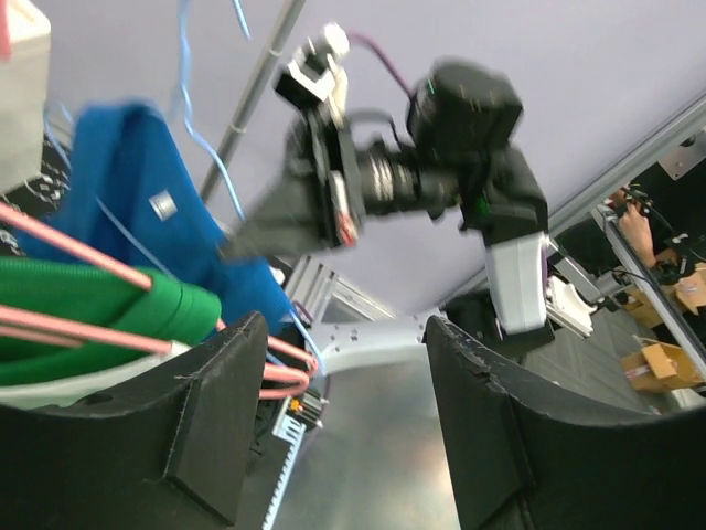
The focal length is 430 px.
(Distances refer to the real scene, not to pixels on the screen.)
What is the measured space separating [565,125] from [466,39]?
203mm

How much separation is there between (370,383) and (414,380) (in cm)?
11.3

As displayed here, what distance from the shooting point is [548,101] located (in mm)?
638

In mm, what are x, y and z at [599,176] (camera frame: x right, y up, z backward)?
(400, 152, -697)

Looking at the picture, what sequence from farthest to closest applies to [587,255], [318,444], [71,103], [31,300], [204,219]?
1. [587,255]
2. [71,103]
3. [318,444]
4. [204,219]
5. [31,300]

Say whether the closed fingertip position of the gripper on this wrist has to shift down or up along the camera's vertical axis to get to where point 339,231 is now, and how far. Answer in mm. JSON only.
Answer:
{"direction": "up", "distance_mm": 47}

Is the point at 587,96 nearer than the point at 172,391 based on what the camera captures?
No

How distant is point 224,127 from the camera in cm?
75.5

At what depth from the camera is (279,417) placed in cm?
66.2

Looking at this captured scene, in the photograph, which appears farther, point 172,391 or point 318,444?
point 318,444

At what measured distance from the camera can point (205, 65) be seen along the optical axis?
2.269 feet

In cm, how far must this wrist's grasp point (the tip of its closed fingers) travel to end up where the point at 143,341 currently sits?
12.0

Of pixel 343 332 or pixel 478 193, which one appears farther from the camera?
pixel 343 332

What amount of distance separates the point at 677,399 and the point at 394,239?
3438 mm

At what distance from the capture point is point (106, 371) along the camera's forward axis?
0.21m

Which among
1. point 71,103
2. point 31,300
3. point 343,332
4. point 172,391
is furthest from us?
point 71,103

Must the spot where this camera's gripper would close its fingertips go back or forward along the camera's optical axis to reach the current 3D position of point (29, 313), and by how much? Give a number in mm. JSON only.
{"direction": "forward", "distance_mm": 59}

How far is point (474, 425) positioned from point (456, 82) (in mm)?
277

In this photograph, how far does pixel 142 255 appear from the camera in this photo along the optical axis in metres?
0.36

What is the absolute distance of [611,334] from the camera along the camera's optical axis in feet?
10.97

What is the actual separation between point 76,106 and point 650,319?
4239 millimetres

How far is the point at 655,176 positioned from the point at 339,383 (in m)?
0.68

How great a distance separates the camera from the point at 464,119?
0.31 m

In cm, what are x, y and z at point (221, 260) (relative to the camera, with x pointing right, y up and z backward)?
(-9.4, 0.6, -30.3)

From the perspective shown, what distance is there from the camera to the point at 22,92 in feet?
1.78

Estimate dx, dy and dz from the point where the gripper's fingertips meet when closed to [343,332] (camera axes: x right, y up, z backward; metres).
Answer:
(-0.013, -0.068, -0.441)

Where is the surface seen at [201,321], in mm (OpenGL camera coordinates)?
(-83, -28, -232)
